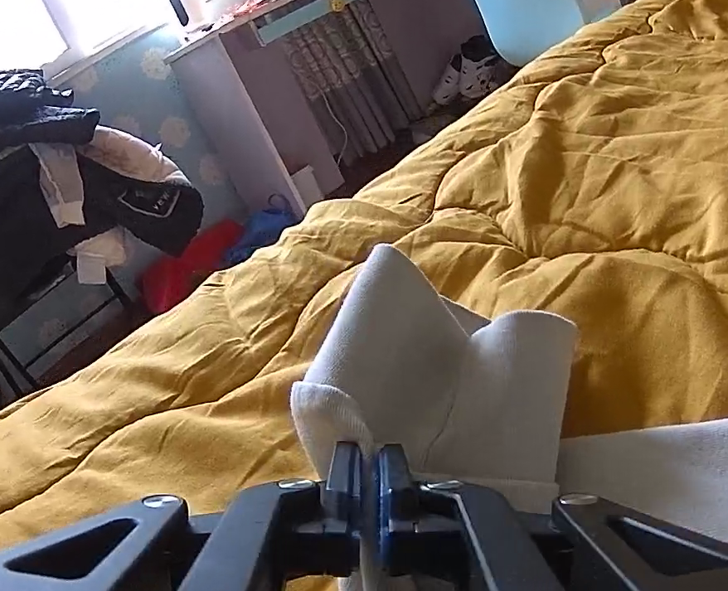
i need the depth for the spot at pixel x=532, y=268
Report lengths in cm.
26 cm from the camera.
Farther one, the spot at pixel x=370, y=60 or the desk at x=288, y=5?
The spot at pixel x=370, y=60 is deeper.
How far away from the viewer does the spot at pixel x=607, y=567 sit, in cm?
I'd say 7 cm.
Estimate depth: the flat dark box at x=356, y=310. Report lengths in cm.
I don't see a flat dark box.
